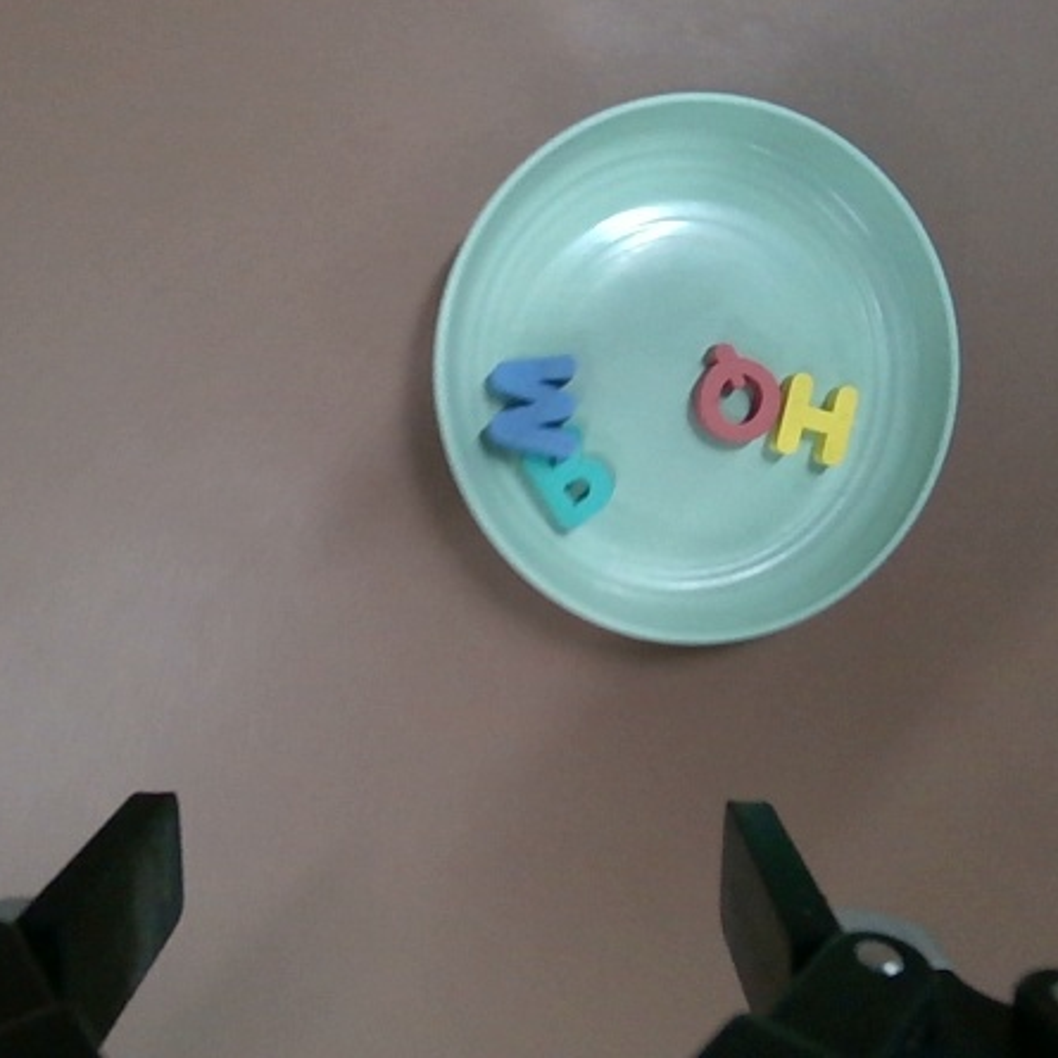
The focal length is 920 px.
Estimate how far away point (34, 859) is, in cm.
33.6
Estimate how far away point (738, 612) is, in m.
0.355
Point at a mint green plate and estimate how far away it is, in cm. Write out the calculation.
Pixel: (683, 224)
Edges: (507, 559), (886, 179)
Apparent size = √((886 − 507)² + (559 − 179)²) = 537 px
True size ≈ 19.9 cm
Depth = focal length × true size ÷ apparent size = 920 × 19.9 ÷ 537 = 34.1 cm
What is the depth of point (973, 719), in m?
0.389
